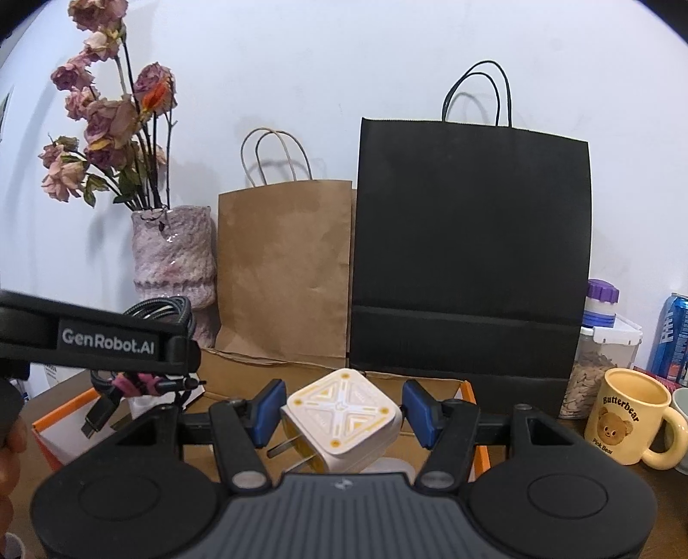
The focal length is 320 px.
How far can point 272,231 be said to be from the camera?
39.6 cm

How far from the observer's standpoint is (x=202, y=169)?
45.9 centimetres

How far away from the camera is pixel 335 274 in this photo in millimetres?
383

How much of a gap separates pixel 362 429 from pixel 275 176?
1.370 ft

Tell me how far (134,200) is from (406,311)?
41.5 centimetres

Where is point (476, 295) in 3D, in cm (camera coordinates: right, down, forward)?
(13.2, -1.6, 30.4)

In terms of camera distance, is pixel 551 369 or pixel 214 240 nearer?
pixel 551 369

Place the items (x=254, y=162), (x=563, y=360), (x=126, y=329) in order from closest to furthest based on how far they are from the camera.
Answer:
(x=126, y=329) → (x=563, y=360) → (x=254, y=162)

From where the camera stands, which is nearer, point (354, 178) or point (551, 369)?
point (551, 369)

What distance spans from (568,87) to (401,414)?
1.676 ft

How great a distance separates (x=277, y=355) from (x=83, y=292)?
63.4 cm

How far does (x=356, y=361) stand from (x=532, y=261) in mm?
215

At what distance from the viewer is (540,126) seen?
329 mm

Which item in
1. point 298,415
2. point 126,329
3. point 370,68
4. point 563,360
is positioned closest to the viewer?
point 126,329

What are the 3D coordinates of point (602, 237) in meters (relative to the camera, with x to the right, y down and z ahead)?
(0.374, -0.108, 0.345)

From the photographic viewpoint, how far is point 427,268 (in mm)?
311

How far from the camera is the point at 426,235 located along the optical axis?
0.998 feet

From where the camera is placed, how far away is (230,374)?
357 mm

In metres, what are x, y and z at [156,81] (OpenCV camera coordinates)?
(-0.212, -0.258, 0.241)

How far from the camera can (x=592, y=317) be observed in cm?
28.1

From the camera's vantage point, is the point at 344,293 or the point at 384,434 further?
the point at 344,293

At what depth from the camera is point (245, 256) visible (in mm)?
417

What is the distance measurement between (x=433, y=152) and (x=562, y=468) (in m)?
0.306
